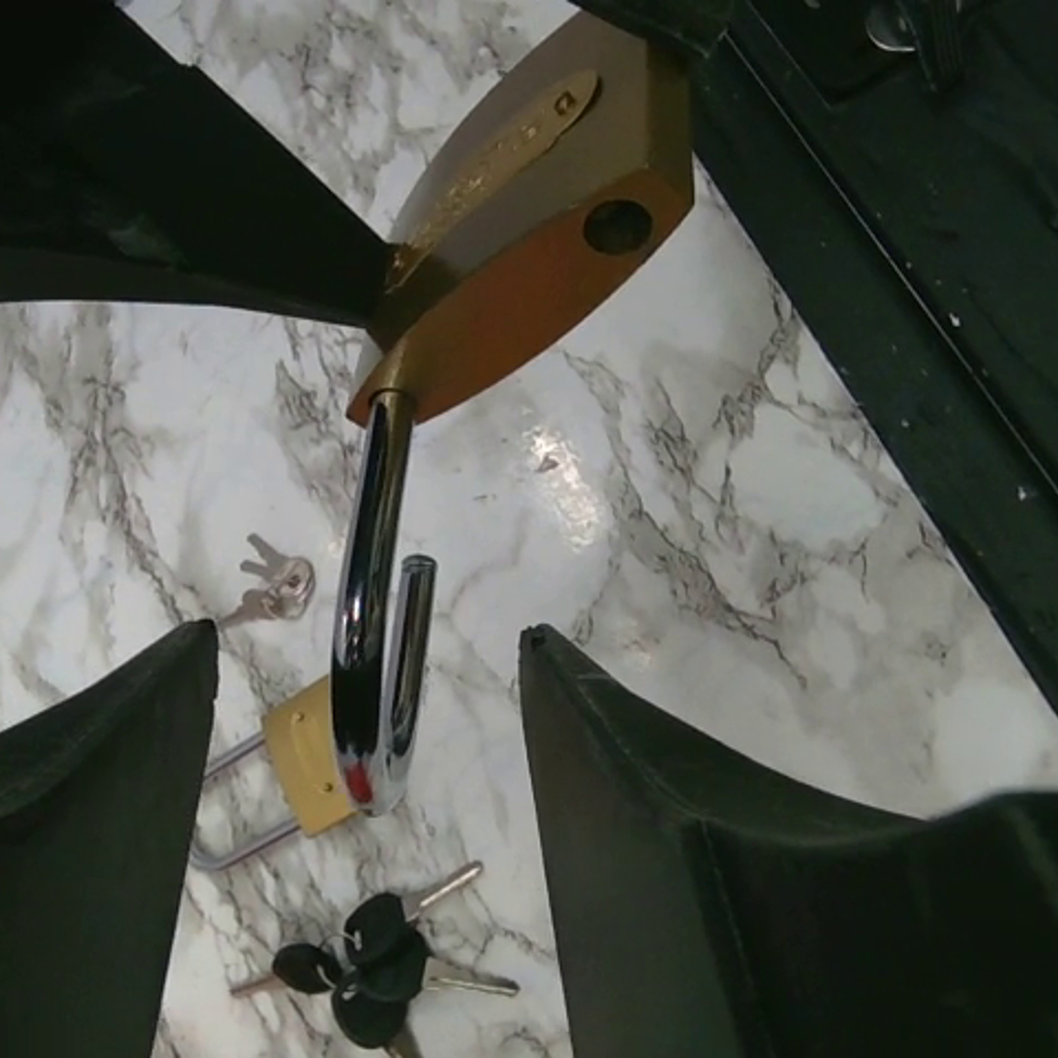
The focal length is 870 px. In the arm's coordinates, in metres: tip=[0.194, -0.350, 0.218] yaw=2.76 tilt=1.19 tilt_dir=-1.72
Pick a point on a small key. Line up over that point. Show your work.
Small key: pixel (411, 968)
Spot straight below the gripper: (661, 708)
Gap right in the picture ≈ -0.099 m
Gap up in the picture ≈ -0.096 m
Picture right, in the arm's axes = (cos(yaw), sin(yaw)) = (cos(2.76), sin(2.76)) = (-0.928, 0.372)
Picture up, in the arm's axes = (-sin(yaw), cos(yaw)) = (-0.372, -0.928)
Move = gap right × picture right + gap up × picture up = -0.099 × (-0.928, 0.372) + (-0.096) × (-0.372, -0.928) = (0.128, 0.052) m
Goal = tip + move = (0.194, -0.350) + (0.128, 0.052) = (0.322, -0.298) m
Length of the move = √(0.128² + 0.052²) = 0.138 m
Lined up before the move (within 0.02 m)? 0.138 ≥ 0.02, so no
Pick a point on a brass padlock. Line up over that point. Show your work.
Brass padlock: pixel (558, 186)
Spot straight below the gripper: (661, 708)
Gap right in the picture ≈ 0.050 m (measured in the arm's xy plane; from this camera angle, the point appears left of the landing spot)
Gap up in the picture ≈ 0.053 m
Picture right, in the arm's axes = (cos(yaw), sin(yaw)) = (cos(2.76), sin(2.76)) = (-0.928, 0.372)
Picture up, in the arm's axes = (-sin(yaw), cos(yaw)) = (-0.372, -0.928)
Move = gap right × picture right + gap up × picture up = 0.050 × (-0.928, 0.372) + 0.053 × (-0.372, -0.928) = (-0.066, -0.031) m
Goal = tip + move = (0.194, -0.350) + (-0.066, -0.031) = (0.128, -0.381) m
Length of the move = √((-0.066)² + (-0.031)²) = 0.073 m
Lined up before the move (within 0.02 m)? 0.073 ≥ 0.02, so no
